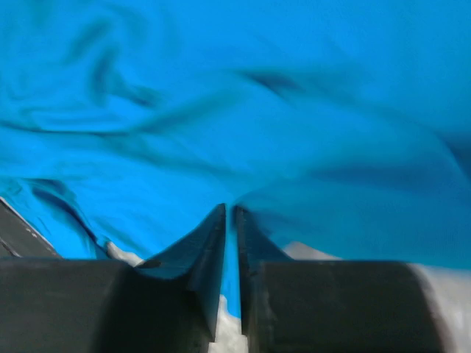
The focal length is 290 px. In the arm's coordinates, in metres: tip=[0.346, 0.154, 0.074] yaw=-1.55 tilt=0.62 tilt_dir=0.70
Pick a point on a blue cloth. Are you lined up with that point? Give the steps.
Blue cloth: at (318, 114)
Where the gripper would land if lowered straight down: (267, 172)
Offset right in the picture ≈ 0.030 m
Offset up in the picture ≈ 0.042 m
Picture right, in the arm's axes = (cos(yaw), sin(yaw)) = (cos(-1.55), sin(-1.55)) = (0.021, -1.000)
Picture up, in the arm's axes = (-sin(yaw), cos(yaw)) = (1.000, 0.021)
Move = offset right × picture right + offset up × picture up = 0.030 × (0.021, -1.000) + 0.042 × (1.000, 0.021) = (0.043, -0.029) m
Target = tip + move = (0.346, 0.154) + (0.043, -0.029) = (0.389, 0.125) m
Length of the move = √(0.043² + (-0.029)²) = 0.052 m
Lined up (within 0.02 m)? 0.052 ≥ 0.02, so no
